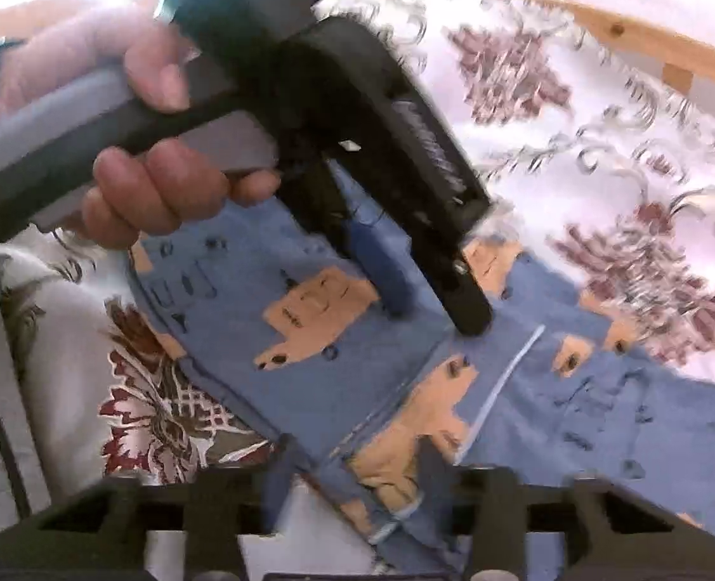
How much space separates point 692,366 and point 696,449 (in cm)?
8.5

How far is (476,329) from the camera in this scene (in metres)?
0.211

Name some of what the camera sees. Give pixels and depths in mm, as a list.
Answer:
- pants (573,403): 197 mm
- wooden bed rail (669,47): 527 mm

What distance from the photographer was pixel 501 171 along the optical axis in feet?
1.314

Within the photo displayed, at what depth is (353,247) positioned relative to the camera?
0.762 ft

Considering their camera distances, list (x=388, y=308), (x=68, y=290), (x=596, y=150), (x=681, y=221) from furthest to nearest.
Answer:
1. (x=596, y=150)
2. (x=681, y=221)
3. (x=388, y=308)
4. (x=68, y=290)

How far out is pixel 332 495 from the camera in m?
0.165

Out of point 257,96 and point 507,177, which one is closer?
point 257,96

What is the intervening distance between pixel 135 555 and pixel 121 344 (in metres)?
0.155

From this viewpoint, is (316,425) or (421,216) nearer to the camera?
(421,216)

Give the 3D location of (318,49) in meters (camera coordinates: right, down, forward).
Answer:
(-0.011, -0.070, 0.125)

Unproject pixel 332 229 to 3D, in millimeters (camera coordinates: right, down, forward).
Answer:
(-12, -30, 232)

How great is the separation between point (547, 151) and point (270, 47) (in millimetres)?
336

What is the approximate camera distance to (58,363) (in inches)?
6.38

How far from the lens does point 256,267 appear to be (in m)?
0.265

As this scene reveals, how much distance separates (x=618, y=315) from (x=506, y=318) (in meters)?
0.097

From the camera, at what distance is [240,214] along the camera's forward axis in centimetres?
29.4

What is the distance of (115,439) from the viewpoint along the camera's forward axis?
0.147m
